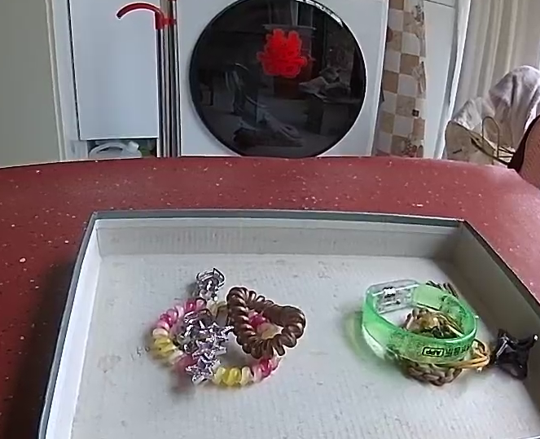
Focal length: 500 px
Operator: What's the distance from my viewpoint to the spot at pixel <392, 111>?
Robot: Roughly 1.516m.
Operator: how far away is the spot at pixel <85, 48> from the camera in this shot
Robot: Roughly 1.242m.
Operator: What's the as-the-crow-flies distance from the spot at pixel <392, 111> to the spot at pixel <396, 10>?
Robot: Roughly 0.311m.
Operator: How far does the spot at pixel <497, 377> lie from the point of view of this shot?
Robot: Roughly 0.278m.
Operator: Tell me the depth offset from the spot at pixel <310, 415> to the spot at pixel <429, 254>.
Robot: Roughly 0.161m.
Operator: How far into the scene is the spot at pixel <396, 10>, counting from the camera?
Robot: Roughly 1.387m.
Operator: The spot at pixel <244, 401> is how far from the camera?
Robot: Roughly 0.236m.
